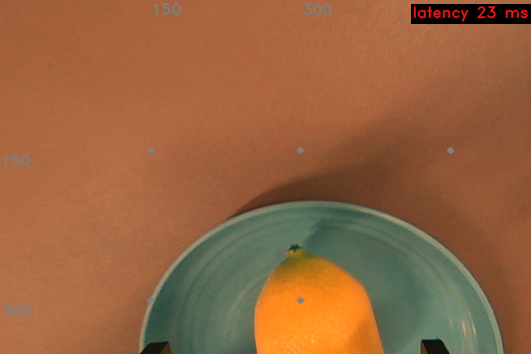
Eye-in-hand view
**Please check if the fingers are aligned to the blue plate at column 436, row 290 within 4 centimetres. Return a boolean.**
false

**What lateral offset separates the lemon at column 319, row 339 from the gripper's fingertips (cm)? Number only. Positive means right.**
0.9

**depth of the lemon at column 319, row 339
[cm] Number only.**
18.1

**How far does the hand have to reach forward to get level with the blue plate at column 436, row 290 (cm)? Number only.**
6.6

